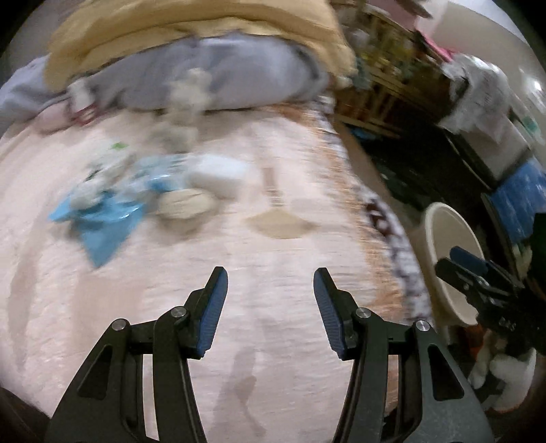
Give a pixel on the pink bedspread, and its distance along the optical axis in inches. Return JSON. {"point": [273, 341], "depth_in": 6}
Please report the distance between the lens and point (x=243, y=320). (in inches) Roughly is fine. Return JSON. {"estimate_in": 6}
